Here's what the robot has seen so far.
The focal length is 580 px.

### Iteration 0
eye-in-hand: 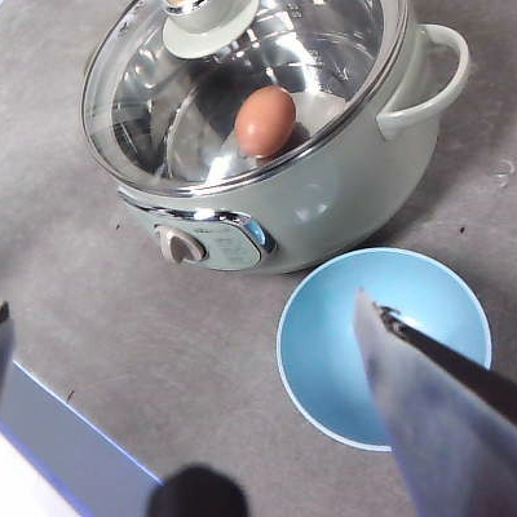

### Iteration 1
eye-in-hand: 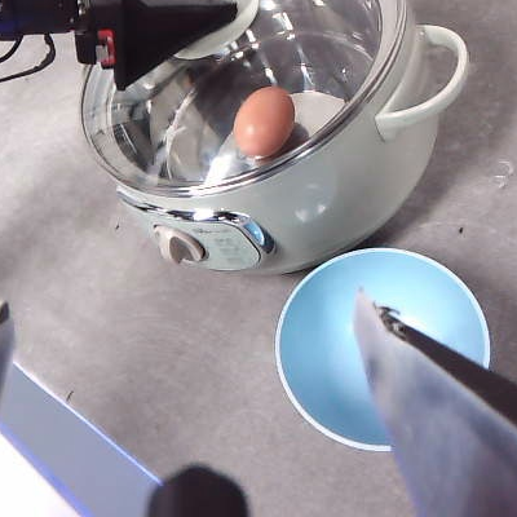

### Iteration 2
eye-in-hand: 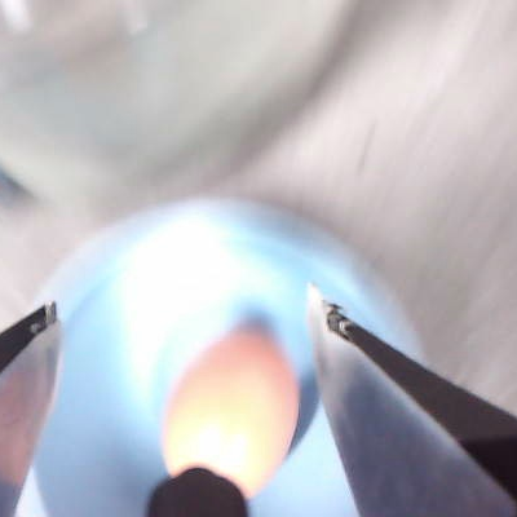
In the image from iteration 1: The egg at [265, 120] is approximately 4.1 centimeters in width.
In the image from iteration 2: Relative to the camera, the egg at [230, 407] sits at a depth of 17.7 centimeters.
